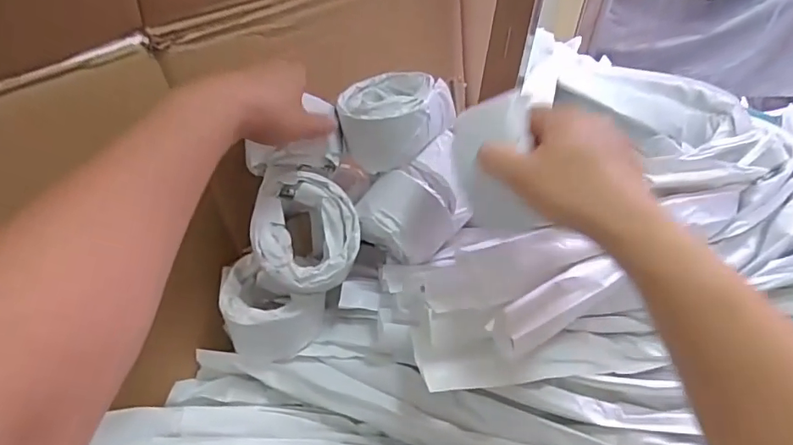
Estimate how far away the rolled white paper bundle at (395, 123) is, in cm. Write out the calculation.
Opposite edges: (342, 134), (453, 102)
Actual span ≈ 10.6 cm
Span in pixels = √((453 − 342)² + (134 − 102)²) = 116 px
Focal length ≈ 510 px
Distance from the camera = focal length × actual span ÷ span in pixels = 510 × 10.6 ÷ 116 = 46.6 cm
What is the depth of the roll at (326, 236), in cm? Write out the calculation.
Opposite edges: (304, 170), (304, 294)
Actual span ≈ 10.7 cm
Span in pixels = 294 − 170 = 124 px
Distance from the camera = focal length × actual span ÷ span in pixels = 510 × 10.7 ÷ 124 = 44.0 cm
